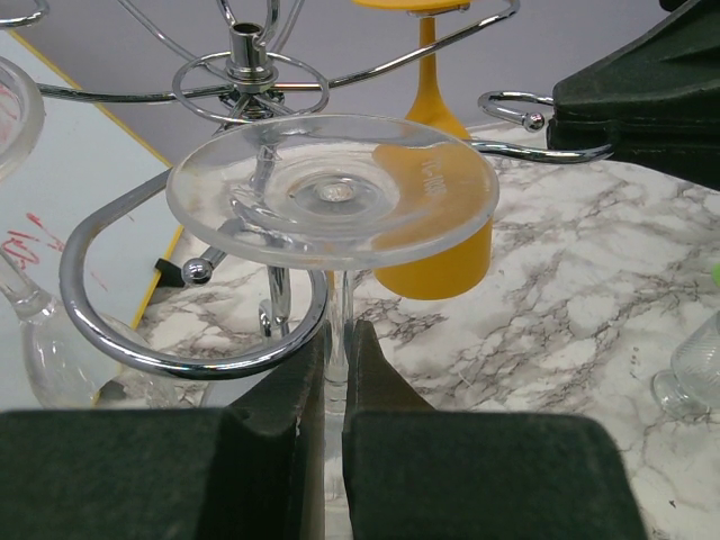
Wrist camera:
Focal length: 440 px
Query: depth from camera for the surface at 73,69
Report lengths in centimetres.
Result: 49.1 cm
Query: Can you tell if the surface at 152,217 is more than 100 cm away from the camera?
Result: No
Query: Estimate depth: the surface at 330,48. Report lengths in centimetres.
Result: 57.8 cm
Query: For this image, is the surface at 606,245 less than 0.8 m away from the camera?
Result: Yes
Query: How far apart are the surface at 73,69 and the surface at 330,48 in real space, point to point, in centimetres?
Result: 30.3 cm
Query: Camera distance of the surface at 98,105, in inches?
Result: 19.3 in
